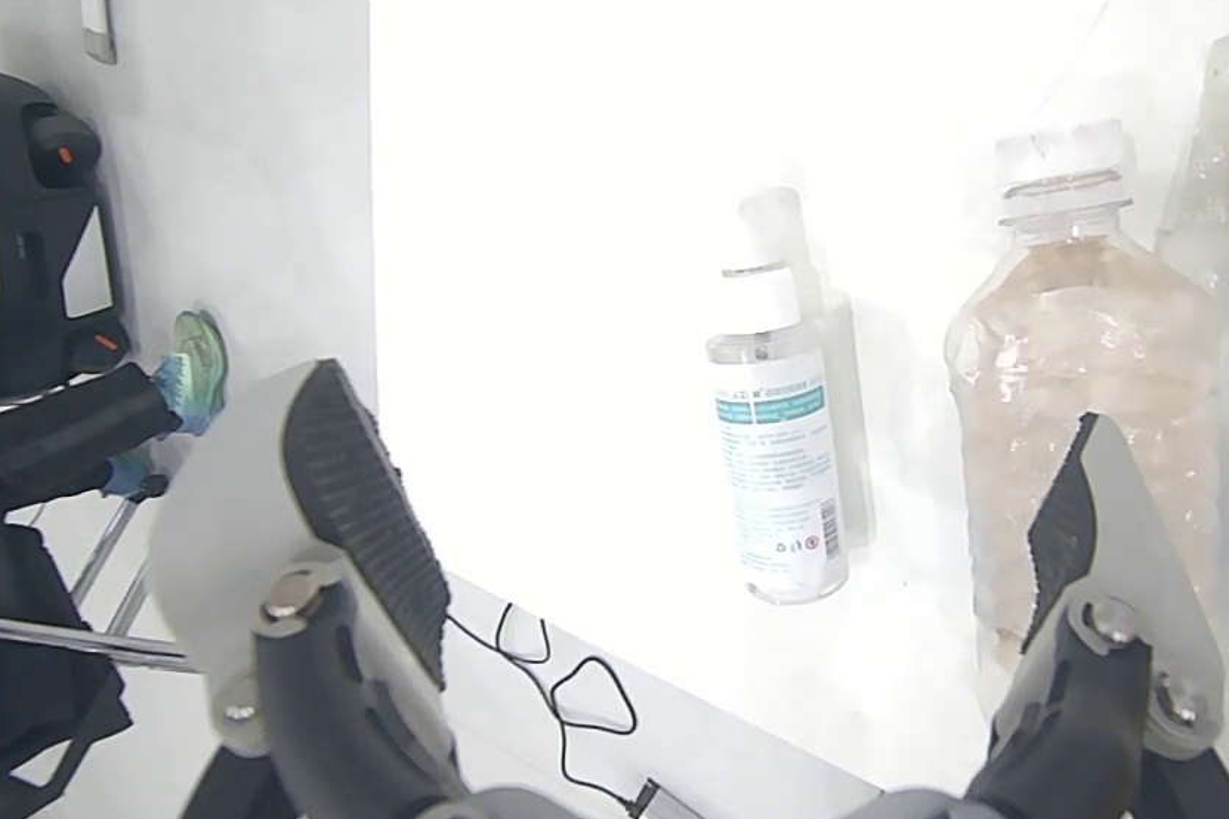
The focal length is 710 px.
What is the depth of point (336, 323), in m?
1.275
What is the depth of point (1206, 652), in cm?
9.0
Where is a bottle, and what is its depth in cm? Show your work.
Location: (1081, 323)
Edge pixels: (957, 406), (1215, 376)
Size in pixels = √((1215 - 957)² + (406 - 376)²) = 260 px
Physical size ≈ 6.5 cm
Distance from the camera = focal length × physical size / size in pixels = 710 × 6.5 / 260 = 17.8 cm
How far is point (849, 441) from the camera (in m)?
0.258
